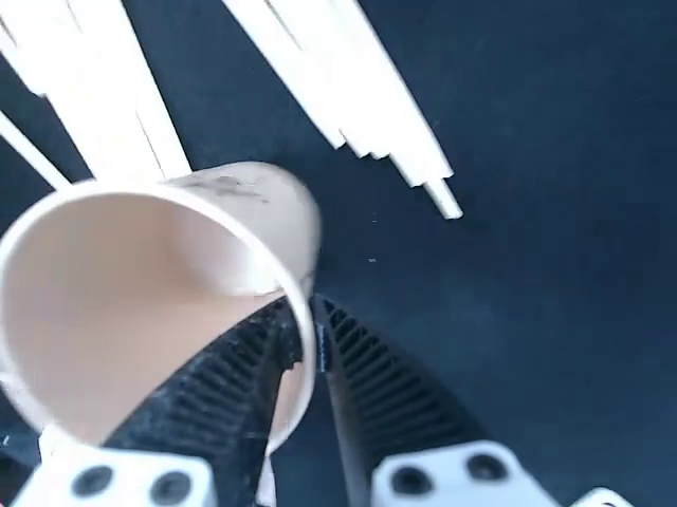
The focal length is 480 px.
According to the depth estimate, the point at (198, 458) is 82 millimetres from the camera.
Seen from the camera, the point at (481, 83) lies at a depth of 198 millimetres.
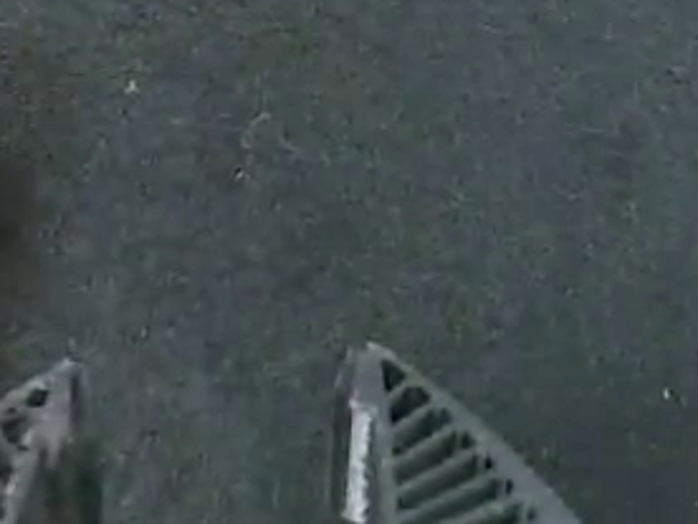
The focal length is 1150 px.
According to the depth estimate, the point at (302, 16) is 248 millimetres from the camera.
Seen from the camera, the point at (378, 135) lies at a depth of 238 millimetres.
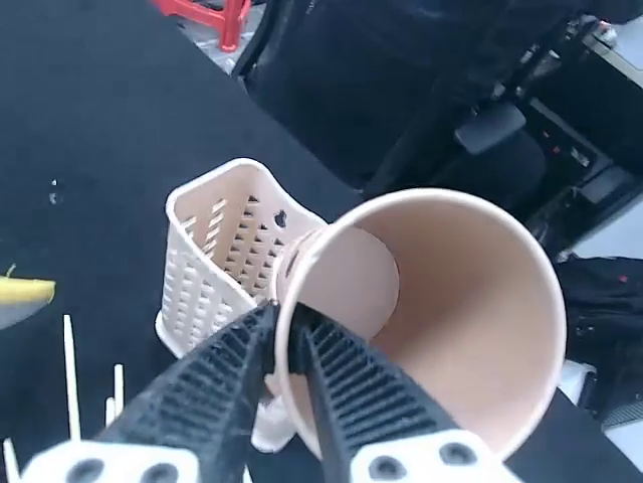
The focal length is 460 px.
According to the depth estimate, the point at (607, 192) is 948 millimetres from the camera.
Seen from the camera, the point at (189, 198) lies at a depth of 280 millimetres.
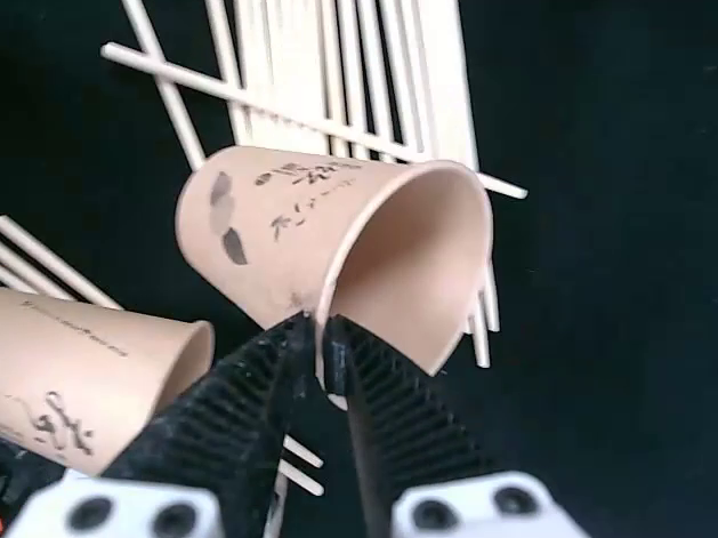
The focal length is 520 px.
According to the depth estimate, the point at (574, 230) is 263 millimetres from the camera.
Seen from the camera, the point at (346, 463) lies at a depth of 283 millimetres.
